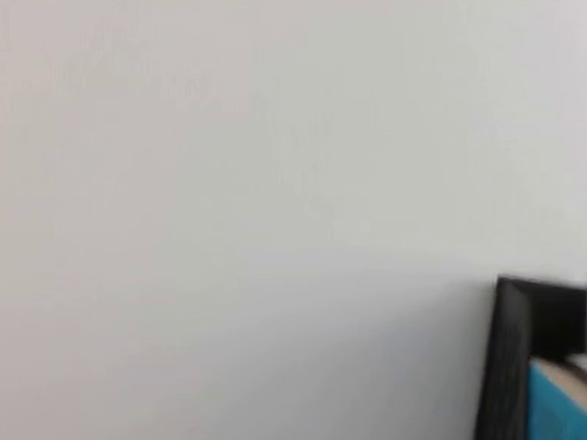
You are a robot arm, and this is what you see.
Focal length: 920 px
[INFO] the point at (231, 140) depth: 579 mm.
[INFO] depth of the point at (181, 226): 579 mm.
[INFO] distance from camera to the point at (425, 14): 585 mm.
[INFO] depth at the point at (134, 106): 573 mm.
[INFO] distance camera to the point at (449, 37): 587 mm.
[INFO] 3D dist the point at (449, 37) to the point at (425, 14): 21 mm.
